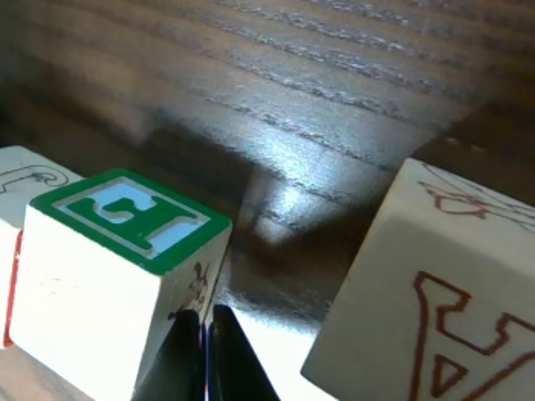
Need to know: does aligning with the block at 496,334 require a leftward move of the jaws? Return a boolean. False
